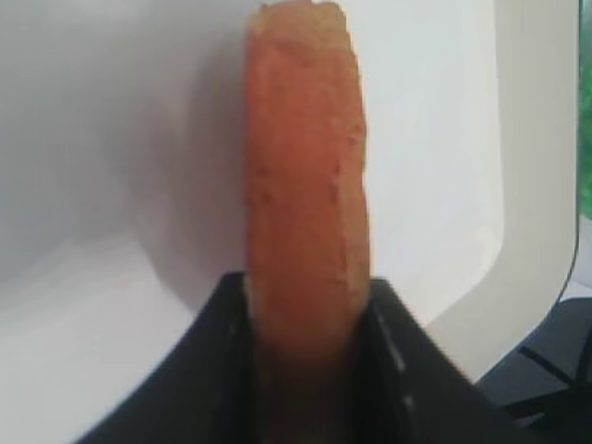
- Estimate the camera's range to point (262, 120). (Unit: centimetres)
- Approximately 9.1 centimetres.
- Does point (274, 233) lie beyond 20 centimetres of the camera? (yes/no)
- No.
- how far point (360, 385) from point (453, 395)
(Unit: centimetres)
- Approximately 2.1 centimetres.
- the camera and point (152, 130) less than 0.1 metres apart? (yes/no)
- No.
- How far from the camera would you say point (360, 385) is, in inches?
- Approximately 4.0 inches.
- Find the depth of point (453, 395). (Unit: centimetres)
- Approximately 8.3 centimetres.
